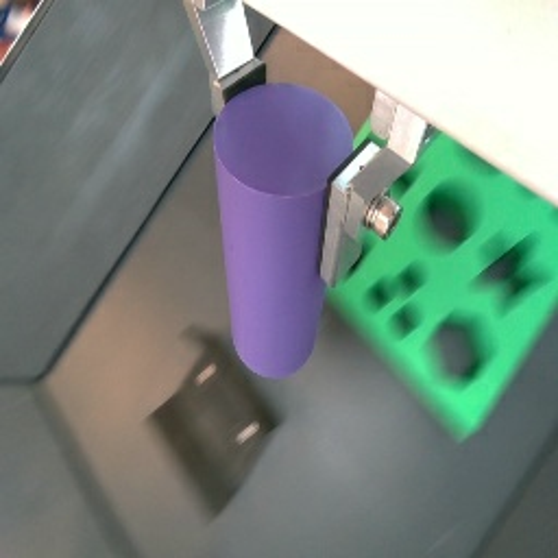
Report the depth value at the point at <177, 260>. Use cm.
Estimated at 47.1 cm.
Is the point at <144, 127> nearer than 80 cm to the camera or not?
Yes.
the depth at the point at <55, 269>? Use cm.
The camera is 46.3 cm from the point at <55, 269>.
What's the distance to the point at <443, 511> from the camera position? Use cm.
It's about 34.9 cm away.
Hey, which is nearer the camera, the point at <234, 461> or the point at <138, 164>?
the point at <234, 461>
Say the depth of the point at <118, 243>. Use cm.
48.2 cm.
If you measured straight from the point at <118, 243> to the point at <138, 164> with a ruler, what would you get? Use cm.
Roughly 8.8 cm in a straight line.
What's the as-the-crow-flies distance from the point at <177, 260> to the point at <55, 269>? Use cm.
approx 16.7 cm
